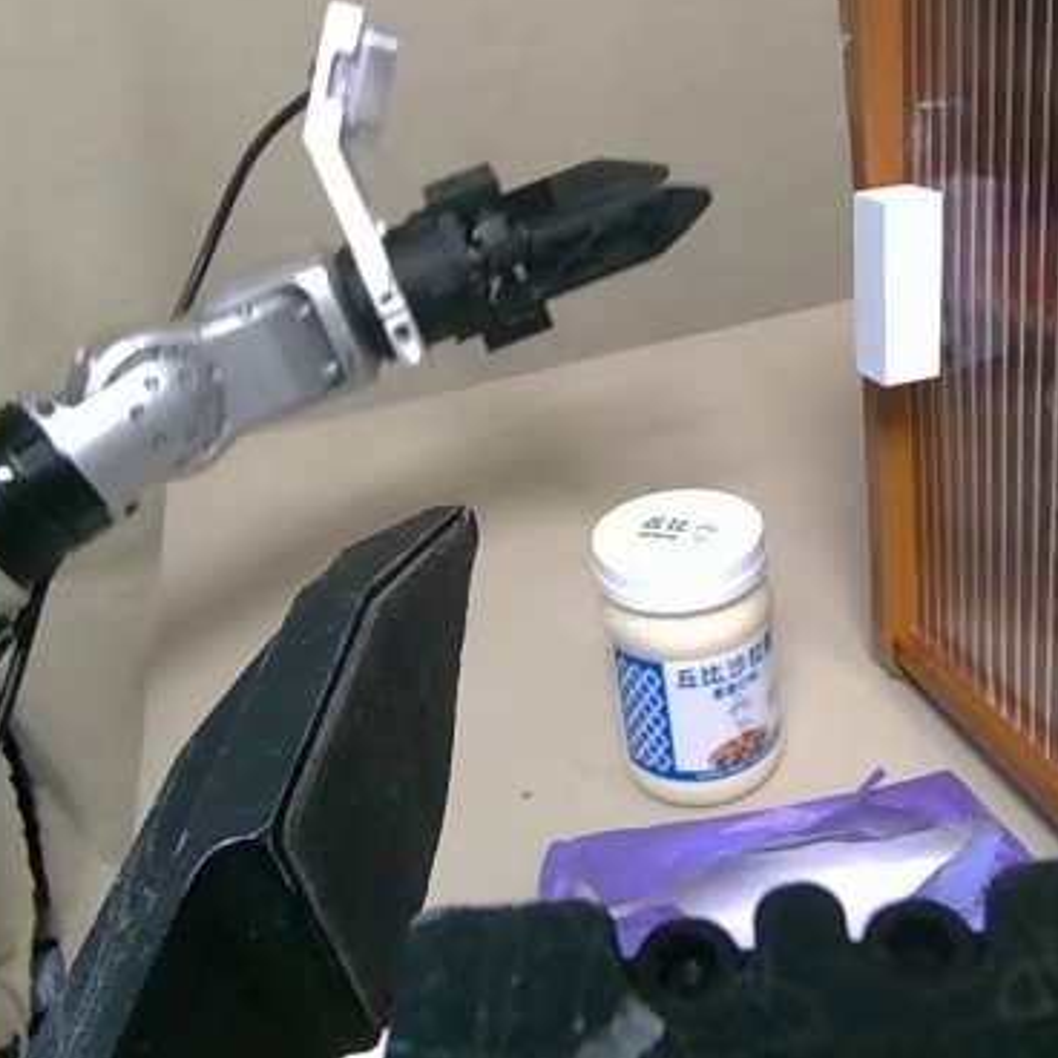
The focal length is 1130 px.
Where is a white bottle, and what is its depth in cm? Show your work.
Pixel: (679, 553)
Edge pixels: (614, 655), (769, 639)
Size in the image = √((769 − 614)² + (655 − 639)²) = 156 px
True size ≈ 4.7 cm
Depth = focal length × true size ÷ size in the image = 1130 × 4.7 ÷ 156 = 34.0 cm
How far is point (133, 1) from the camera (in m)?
0.728
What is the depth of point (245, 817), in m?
0.067
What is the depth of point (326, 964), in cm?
7.1
